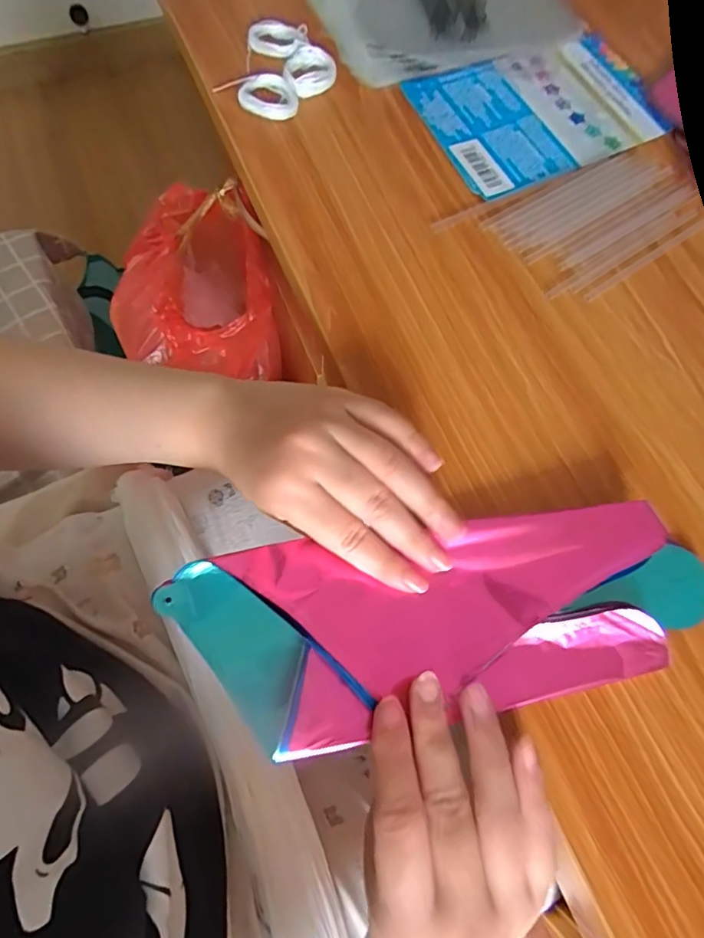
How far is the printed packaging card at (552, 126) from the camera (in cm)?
38.3
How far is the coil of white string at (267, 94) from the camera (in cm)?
36.6
